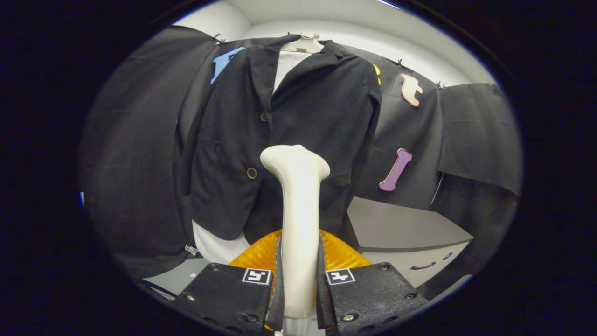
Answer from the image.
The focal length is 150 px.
**Question:** How much farther from the camera is the grey cabinet at (410, 233) than the cream garment steamer at (298, 210)? Use centimeters.
**Answer:** 14.9cm.

**Question:** How much farther from the camera is pixel (175, 169) than pixel (222, 140)? Use centimeters.
**Answer:** 42.0cm.

**Question:** How much farther from the camera is pixel (428, 177) than pixel (353, 113)? Use centimeters.
**Answer:** 43.7cm.

**Question:** How much farther from the camera is pixel (411, 108) than pixel (385, 244)? Use centimeters.
**Answer:** 44.6cm.

**Question:** What's the camera's distance to the black blazer at (242, 130)? Use centimeters.
**Answer:** 27.0cm.

**Question:** Pixel (240, 225): less than 20cm from camera?
**Answer:** No.

**Question:** The black blazer at (242, 130) from the cream garment steamer at (298, 210), distance? Use centimeters.
**Answer:** 22.8cm.

**Question:** What's the length of the vector from the grey cabinet at (410, 233) to pixel (240, 225)? Use centimeters.
**Answer:** 40.3cm.

